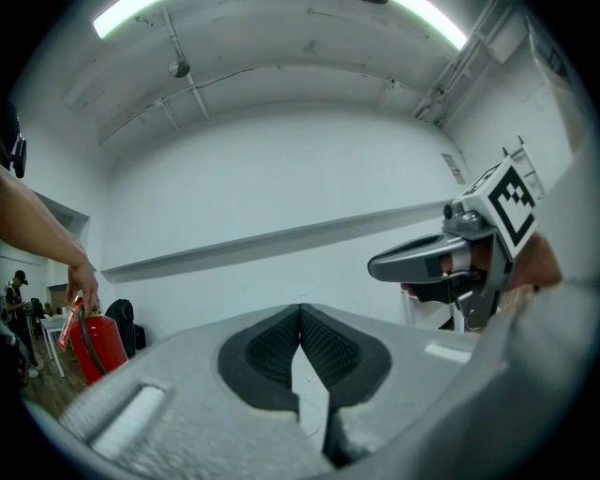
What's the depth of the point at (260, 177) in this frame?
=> ~110.8 cm
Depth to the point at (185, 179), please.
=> ~108.3 cm
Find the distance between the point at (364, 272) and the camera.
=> ~111.8 cm
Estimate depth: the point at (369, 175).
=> ~116.7 cm
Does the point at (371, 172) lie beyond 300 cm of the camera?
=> No
